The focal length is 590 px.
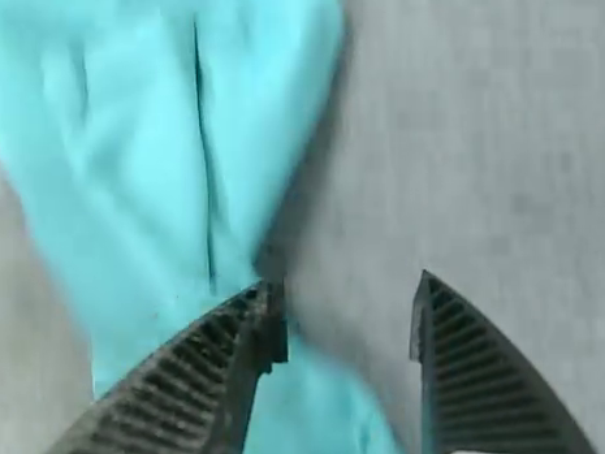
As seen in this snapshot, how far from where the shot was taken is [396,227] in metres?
0.230

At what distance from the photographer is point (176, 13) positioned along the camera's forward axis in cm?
22.4

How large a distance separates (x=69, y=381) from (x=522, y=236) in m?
0.194

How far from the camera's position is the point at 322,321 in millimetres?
236

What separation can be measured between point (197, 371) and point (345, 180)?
139 millimetres

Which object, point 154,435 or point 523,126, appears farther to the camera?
point 523,126

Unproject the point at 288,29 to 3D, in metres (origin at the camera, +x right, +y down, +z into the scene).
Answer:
(-0.005, -0.073, 0.216)

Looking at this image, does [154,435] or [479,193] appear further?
[479,193]

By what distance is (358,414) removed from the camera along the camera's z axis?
221 millimetres

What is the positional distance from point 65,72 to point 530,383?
0.625 feet

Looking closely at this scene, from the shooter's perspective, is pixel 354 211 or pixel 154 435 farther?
pixel 354 211

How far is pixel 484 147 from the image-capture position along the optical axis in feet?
0.731

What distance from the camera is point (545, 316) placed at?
0.740 ft

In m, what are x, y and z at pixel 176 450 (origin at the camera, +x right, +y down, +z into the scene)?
(-0.018, 0.032, 0.086)

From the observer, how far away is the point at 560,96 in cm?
21.8

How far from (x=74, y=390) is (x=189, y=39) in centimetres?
15.2

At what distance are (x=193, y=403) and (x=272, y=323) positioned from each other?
33 mm

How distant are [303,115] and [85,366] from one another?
139mm

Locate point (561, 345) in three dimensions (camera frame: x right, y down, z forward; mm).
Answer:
(99, 45, 226)

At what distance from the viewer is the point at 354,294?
234mm

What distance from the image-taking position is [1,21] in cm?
21.2
